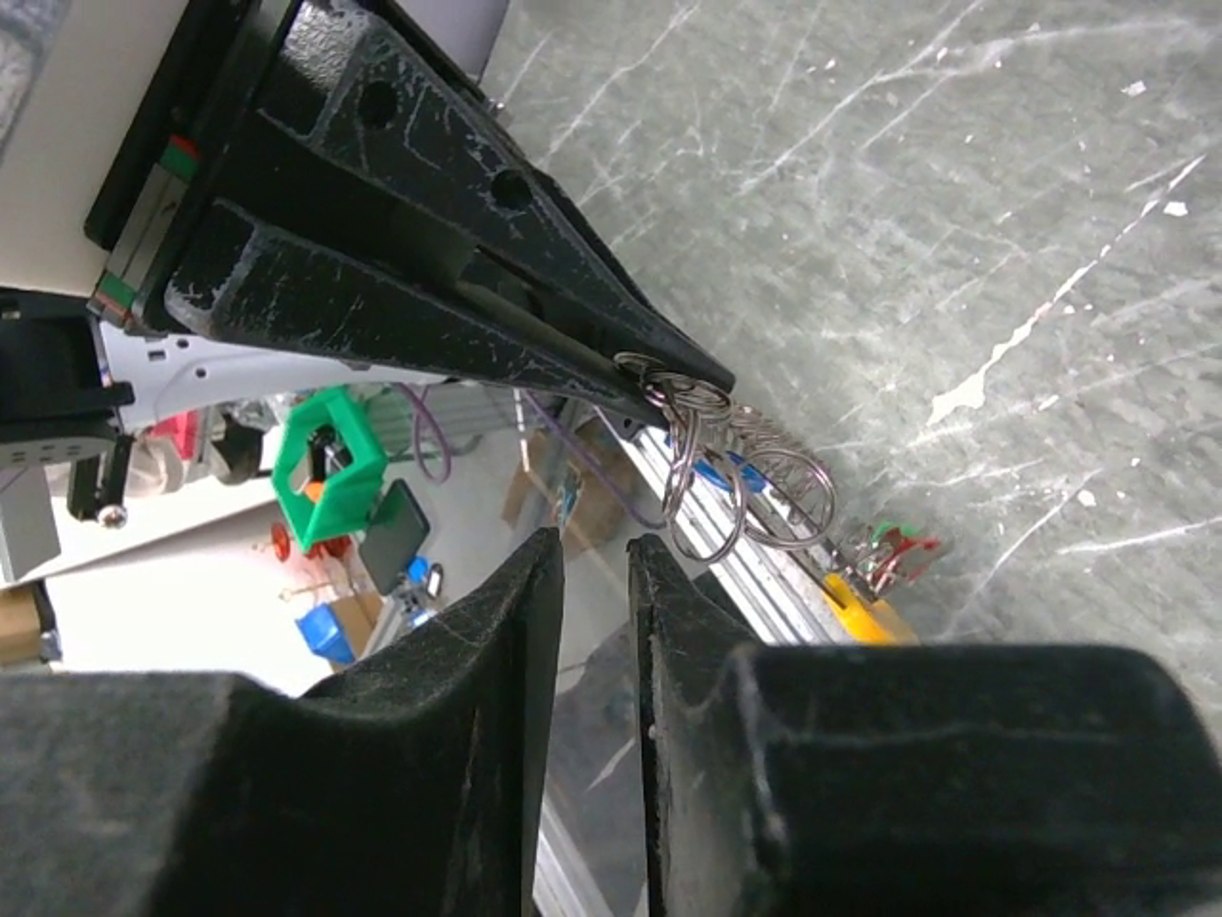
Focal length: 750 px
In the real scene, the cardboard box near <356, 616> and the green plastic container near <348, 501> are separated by 191.8cm, point to point.
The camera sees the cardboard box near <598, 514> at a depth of 66.9cm.
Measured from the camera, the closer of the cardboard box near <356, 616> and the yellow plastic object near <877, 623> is the yellow plastic object.
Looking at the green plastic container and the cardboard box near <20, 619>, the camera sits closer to the green plastic container.
